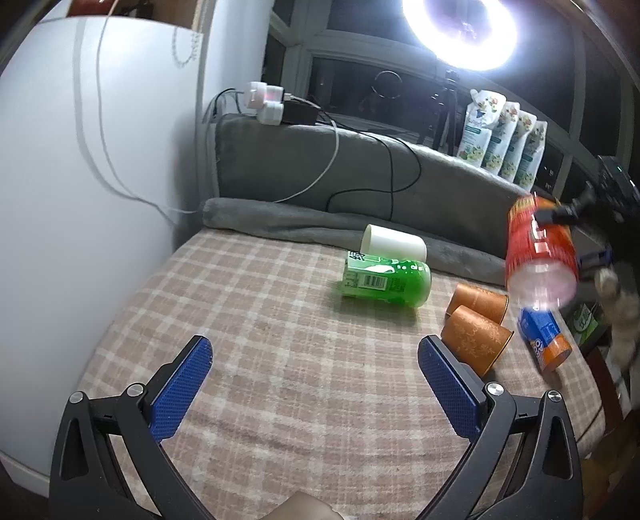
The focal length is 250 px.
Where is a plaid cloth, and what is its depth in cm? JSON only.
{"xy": [316, 398], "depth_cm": 21.6}
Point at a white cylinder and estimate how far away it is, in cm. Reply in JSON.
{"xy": [383, 243], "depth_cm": 35.2}
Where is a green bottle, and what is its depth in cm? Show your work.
Location: (399, 282)
Edge pixels: (383, 300), (390, 259)
Size in pixels = √((390 − 383)² + (300 − 259)²) = 42 px
Real size ≈ 5.5 cm
Distance from the camera = focal length × real size ÷ size in pixels = 250 × 5.5 ÷ 42 = 32.7 cm
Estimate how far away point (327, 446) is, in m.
0.176
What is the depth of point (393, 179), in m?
0.394
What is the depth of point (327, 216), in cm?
42.9
